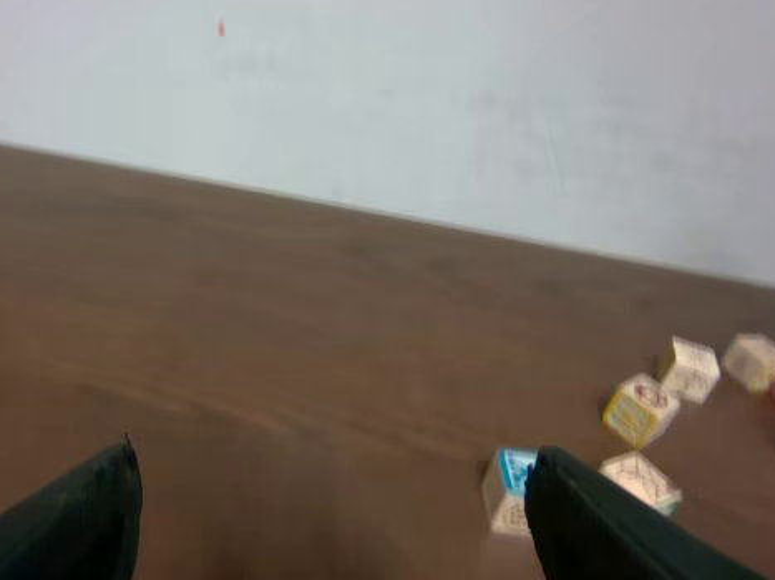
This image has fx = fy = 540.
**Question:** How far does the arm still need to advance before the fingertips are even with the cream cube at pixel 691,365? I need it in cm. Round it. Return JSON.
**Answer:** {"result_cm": 25}

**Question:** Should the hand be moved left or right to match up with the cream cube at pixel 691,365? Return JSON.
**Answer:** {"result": "right"}

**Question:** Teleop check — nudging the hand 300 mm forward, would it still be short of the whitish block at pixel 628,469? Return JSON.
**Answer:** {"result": false}

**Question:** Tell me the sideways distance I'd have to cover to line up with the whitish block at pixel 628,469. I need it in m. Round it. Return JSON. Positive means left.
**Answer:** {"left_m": -0.16}

